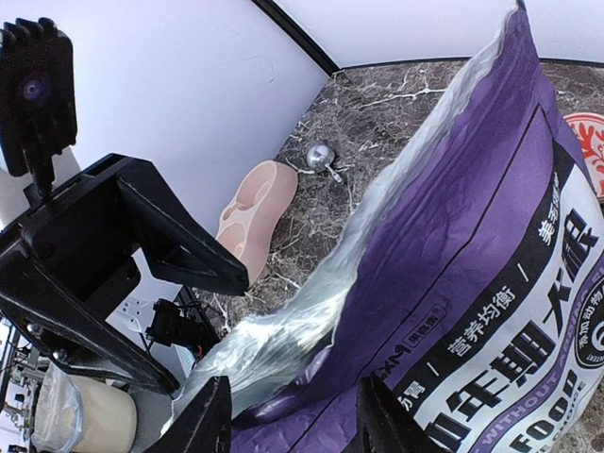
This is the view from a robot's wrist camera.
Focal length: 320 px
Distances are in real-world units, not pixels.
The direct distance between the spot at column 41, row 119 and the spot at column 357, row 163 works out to 53.7 centimetres.
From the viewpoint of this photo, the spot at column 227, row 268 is 12.4 centimetres away.
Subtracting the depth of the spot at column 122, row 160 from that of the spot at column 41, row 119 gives -6.1 centimetres.
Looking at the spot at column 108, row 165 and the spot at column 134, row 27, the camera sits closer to the spot at column 108, row 165.
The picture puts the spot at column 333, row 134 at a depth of 67.2 centimetres.
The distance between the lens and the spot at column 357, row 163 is 57.6 centimetres.
